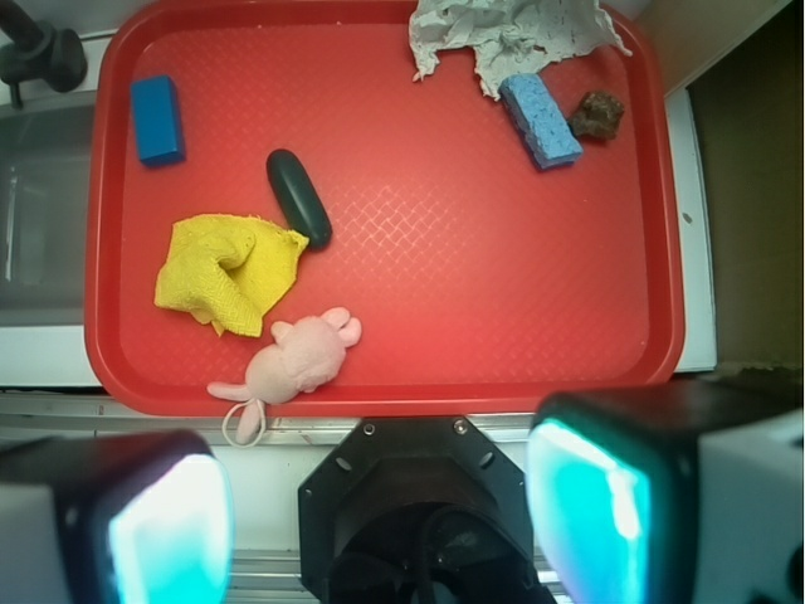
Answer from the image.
The physical length of the blue sponge comes to roughly 7.5 centimeters.
The blue sponge measures 3.2 centimeters across.
The distance of the red tray seen at <528, 327> from the smooth dark blue block seen at <157, 120> is about 30.3 centimeters.
The depth of the blue sponge is 28.7 centimeters.
Going straight from the crumpled white cloth seen at <510, 32> to the blue sponge seen at <541, 120> covers 7.2 centimeters.
